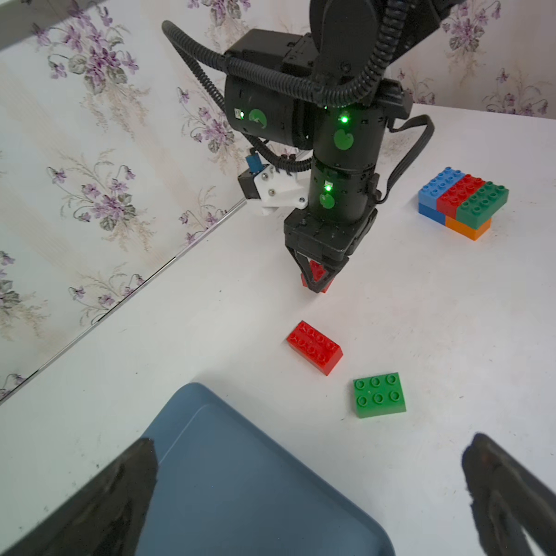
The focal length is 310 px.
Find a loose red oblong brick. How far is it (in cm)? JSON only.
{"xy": [314, 347], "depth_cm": 36.5}
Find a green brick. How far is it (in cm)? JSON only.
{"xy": [380, 394], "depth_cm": 31.2}
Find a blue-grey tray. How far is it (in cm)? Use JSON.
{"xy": [239, 481], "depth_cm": 31.8}
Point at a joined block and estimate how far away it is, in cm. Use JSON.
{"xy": [460, 195], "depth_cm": 42.1}
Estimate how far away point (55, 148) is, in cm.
46.1
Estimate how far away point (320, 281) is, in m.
0.349
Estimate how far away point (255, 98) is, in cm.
22.4
